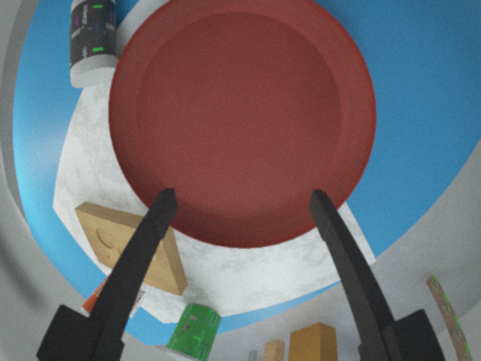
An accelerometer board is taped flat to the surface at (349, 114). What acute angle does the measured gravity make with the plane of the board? Roughly 59 deg
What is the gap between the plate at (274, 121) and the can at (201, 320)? Roughly 19 centimetres
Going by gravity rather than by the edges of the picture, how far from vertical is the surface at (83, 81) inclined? Roughly 0 deg
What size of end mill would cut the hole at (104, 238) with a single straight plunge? Roughly 4 centimetres
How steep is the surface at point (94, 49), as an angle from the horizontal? Roughly 55 deg
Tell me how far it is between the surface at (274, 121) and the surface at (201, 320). Roughly 32 centimetres
